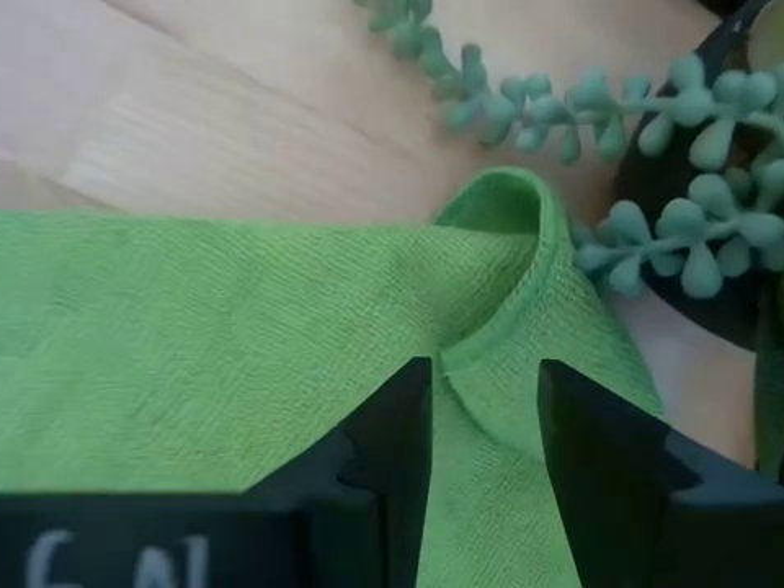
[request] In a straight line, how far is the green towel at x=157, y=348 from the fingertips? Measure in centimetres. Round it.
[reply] approximately 8 centimetres
